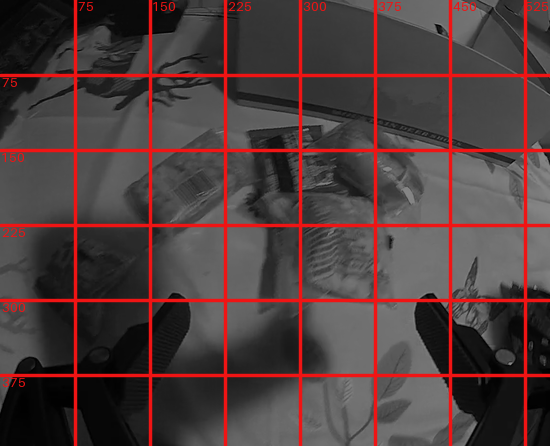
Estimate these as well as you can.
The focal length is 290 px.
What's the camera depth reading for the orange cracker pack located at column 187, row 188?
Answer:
18.8 cm.
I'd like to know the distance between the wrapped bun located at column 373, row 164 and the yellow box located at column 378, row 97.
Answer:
7.6 cm.
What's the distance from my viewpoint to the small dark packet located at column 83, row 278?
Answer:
15.6 cm.
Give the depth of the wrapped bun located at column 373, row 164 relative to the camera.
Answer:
19.2 cm.
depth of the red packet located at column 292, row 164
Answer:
20.8 cm.
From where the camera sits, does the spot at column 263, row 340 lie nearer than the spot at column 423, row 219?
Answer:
Yes.
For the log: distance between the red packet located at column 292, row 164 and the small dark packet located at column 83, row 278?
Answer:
16.5 cm.
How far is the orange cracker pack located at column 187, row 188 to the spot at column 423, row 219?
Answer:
19.0 cm.
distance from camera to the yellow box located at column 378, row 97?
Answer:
22.2 cm.
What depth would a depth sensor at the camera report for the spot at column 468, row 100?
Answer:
19.8 cm.
